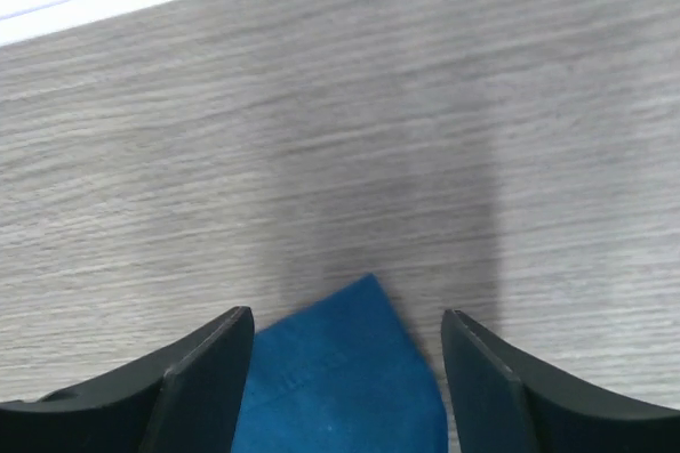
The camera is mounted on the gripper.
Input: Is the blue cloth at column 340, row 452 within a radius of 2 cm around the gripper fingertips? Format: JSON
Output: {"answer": false}
